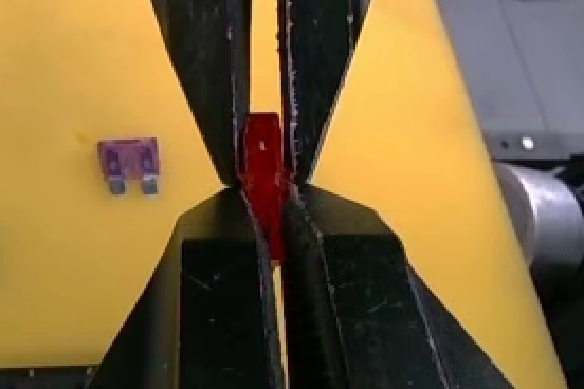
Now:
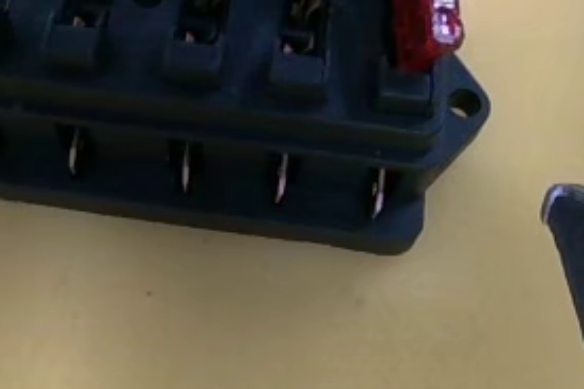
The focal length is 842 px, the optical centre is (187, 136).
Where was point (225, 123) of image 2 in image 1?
out of view
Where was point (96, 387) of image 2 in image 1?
out of view
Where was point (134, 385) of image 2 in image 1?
out of view
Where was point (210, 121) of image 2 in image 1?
out of view
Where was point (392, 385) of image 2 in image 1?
out of view
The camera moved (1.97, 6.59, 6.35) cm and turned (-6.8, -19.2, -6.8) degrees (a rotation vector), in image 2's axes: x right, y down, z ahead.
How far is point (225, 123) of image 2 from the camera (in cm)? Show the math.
Match in image 1: out of view, so can't triangulate
Depth ≈ 12.0 cm
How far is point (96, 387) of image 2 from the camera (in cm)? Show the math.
Match in image 1: out of view, so can't triangulate
Depth ≈ 12.7 cm
